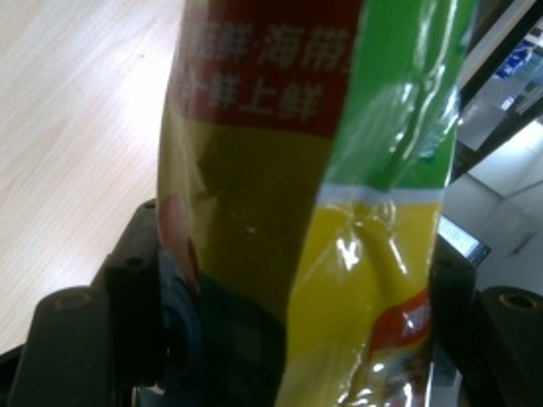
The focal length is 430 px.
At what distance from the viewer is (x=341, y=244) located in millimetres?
62

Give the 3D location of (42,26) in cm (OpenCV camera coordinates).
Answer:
(-12.1, -9.3, 21.2)

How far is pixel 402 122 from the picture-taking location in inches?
2.33

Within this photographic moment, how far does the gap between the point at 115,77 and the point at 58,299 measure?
0.821ft

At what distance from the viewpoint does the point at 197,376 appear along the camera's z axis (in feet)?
0.228

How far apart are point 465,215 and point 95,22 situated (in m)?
3.614

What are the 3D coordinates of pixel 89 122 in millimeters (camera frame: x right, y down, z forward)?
(-130, -58, 294)

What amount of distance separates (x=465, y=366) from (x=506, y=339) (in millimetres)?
13

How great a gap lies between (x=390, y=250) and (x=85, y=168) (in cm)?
31.0

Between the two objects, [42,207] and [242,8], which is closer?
[242,8]

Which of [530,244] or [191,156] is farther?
[530,244]

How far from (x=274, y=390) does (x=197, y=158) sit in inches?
1.42

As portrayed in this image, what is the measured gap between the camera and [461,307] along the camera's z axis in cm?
8.0

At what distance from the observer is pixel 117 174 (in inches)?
14.61

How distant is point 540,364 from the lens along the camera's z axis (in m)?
0.064

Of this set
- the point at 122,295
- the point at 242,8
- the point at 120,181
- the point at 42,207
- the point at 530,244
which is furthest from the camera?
the point at 530,244

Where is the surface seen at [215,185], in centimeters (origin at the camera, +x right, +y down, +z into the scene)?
(-0.8, -0.2, 6.0)

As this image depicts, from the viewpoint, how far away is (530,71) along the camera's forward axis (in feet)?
8.549

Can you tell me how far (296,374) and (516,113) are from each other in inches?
118.83

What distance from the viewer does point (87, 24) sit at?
0.235 metres

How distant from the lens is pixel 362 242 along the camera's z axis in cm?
6.4

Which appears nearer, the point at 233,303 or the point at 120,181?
the point at 233,303

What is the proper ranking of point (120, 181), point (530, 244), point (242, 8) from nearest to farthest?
1. point (242, 8)
2. point (120, 181)
3. point (530, 244)
